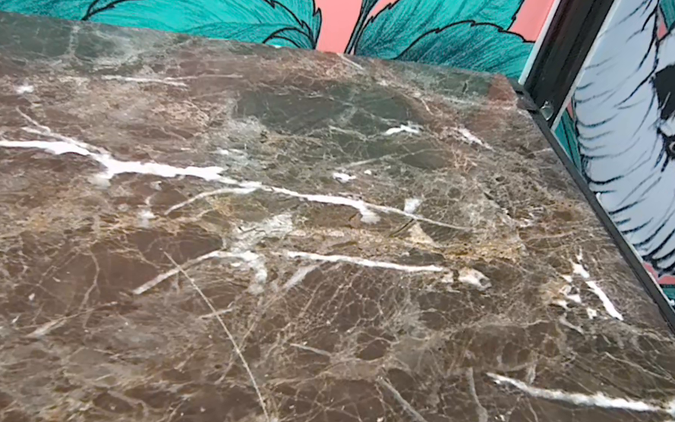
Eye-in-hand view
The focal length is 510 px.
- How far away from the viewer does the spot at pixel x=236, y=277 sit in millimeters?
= 233
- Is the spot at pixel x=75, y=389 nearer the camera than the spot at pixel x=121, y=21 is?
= yes
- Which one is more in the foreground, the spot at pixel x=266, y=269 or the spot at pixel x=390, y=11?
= spot at pixel x=266, y=269
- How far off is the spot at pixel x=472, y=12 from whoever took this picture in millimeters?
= 452
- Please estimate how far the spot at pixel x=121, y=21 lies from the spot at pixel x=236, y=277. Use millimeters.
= 268
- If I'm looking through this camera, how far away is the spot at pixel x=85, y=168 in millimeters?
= 269
